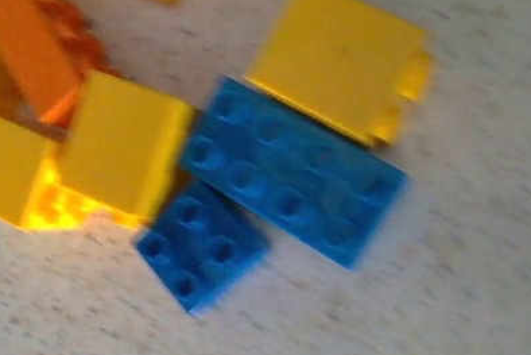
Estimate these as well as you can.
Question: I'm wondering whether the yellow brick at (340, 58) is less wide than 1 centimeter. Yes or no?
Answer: No.

